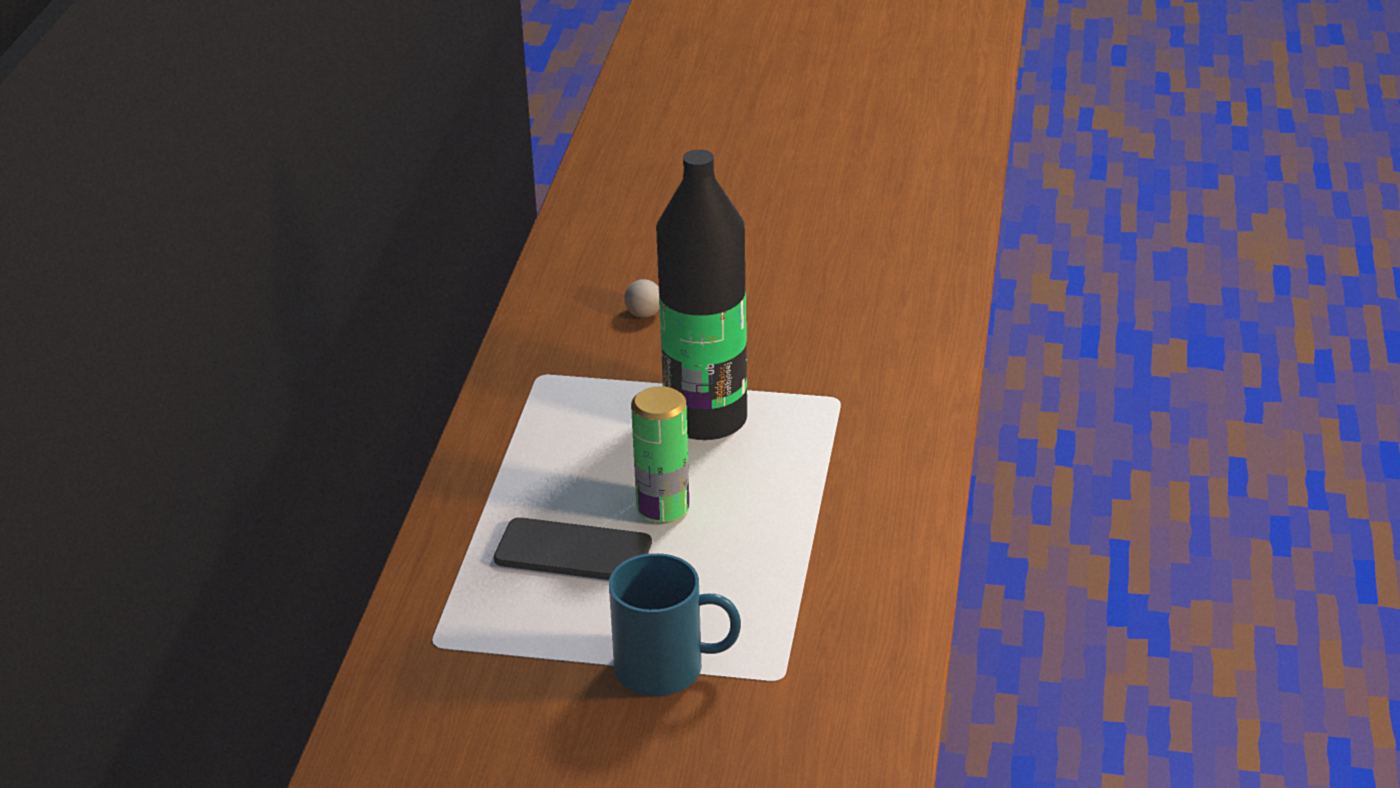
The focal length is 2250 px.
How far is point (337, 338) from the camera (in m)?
2.70
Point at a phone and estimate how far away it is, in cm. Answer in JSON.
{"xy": [568, 547], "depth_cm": 218.6}
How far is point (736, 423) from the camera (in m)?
2.34
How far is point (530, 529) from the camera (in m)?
2.21
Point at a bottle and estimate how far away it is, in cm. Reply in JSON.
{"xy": [703, 301], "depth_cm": 223.5}
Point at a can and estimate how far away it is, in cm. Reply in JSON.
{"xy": [660, 454], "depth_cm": 217.1}
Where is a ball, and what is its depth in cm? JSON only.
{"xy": [642, 298], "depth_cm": 249.8}
